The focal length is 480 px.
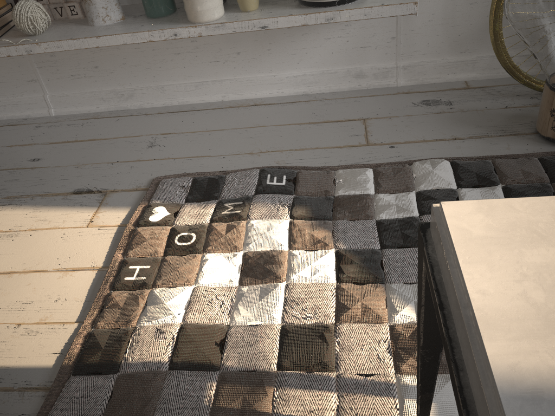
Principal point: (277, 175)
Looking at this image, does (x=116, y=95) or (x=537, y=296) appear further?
(x=116, y=95)

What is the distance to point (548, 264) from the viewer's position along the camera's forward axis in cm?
40

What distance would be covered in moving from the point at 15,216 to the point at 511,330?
4.69 ft

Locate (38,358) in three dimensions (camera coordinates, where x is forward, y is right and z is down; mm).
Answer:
(1005, -500, 385)

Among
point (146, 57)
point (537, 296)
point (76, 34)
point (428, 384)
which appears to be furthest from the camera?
point (146, 57)

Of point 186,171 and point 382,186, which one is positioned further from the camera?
point 186,171

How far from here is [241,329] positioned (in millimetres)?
981

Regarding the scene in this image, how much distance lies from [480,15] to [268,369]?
1.34m

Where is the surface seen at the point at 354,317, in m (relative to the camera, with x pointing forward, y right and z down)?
(0.96, 0.15, 0.28)

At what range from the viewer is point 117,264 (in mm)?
1176

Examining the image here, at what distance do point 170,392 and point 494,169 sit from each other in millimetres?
962

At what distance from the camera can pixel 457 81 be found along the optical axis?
1727 millimetres

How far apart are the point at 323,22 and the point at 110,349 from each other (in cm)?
99

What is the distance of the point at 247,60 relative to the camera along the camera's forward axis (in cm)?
177

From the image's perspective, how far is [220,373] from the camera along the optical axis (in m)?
0.91

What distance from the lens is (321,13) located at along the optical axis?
52.9 inches

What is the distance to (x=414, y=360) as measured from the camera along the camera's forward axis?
0.87 metres

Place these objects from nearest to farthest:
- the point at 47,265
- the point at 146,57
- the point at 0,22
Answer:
the point at 47,265
the point at 0,22
the point at 146,57

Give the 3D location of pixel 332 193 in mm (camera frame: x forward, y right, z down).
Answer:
(1292, 148, 50)

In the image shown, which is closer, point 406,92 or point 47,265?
point 47,265

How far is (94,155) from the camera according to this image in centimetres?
165

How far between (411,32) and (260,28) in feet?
1.93

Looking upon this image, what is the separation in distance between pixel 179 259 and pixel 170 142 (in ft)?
1.98
